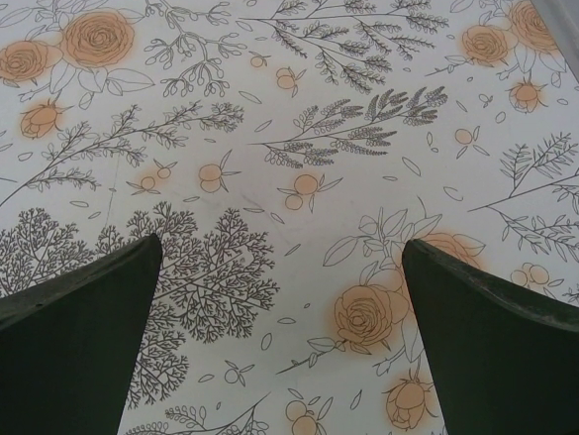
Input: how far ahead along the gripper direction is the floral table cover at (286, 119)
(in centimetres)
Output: 8 cm
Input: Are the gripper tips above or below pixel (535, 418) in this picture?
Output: above
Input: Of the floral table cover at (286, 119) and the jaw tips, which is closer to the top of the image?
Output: the floral table cover at (286, 119)
